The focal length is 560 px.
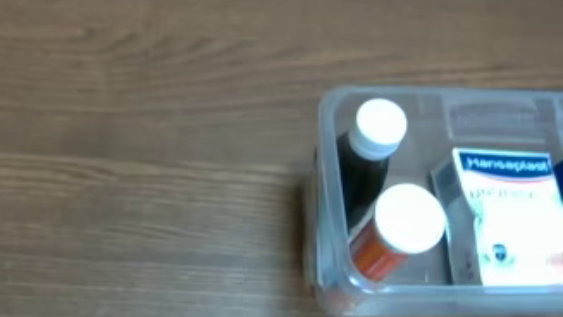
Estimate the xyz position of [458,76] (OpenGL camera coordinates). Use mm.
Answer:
(153, 70, -505)

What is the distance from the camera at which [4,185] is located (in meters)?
0.383

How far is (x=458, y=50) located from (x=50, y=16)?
0.354 m

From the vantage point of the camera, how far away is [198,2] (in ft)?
1.625

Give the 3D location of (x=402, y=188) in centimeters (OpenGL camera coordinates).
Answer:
(5.8, -1.5, -27.6)

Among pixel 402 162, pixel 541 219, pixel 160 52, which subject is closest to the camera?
pixel 541 219

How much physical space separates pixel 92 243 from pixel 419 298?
21.7 centimetres

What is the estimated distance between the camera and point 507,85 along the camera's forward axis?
0.511 meters

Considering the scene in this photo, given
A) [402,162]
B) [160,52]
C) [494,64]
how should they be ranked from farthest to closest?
[494,64]
[160,52]
[402,162]

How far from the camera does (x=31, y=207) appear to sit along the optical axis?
379 millimetres

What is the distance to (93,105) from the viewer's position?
42.7cm

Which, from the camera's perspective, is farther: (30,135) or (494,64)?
(494,64)

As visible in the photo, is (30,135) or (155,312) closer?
(155,312)

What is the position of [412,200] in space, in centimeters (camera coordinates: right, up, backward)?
(6.2, -2.1, -27.3)

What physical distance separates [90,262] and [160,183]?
76 mm

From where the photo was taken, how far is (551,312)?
1.314ft

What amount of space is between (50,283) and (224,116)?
180 mm

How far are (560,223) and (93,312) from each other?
0.324 m

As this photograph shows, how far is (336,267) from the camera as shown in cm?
30.6

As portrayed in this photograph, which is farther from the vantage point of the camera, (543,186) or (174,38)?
(174,38)

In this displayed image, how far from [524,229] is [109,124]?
306mm

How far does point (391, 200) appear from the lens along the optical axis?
272 mm

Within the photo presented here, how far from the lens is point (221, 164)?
42.2 cm
